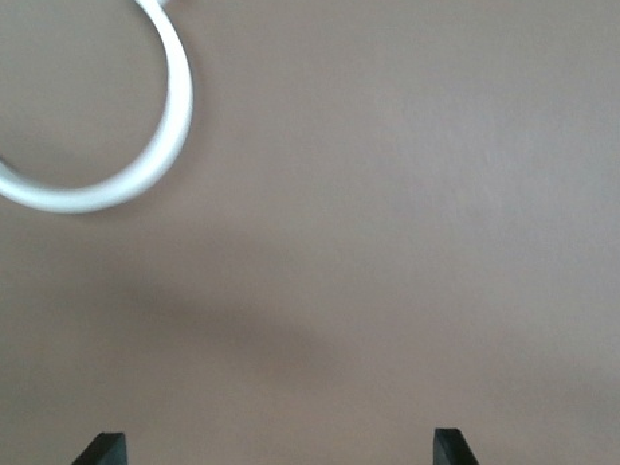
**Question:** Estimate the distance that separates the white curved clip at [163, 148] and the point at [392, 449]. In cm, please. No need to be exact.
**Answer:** roughly 28 centimeters

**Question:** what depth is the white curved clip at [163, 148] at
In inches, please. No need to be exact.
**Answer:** roughly 14 inches

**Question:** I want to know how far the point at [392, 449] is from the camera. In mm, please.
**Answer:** roughly 392 millimeters

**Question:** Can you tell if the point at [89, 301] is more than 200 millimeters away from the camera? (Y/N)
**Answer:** Y

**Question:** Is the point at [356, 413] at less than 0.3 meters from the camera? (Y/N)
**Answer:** N

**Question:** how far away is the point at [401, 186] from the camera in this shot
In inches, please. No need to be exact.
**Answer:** roughly 15 inches

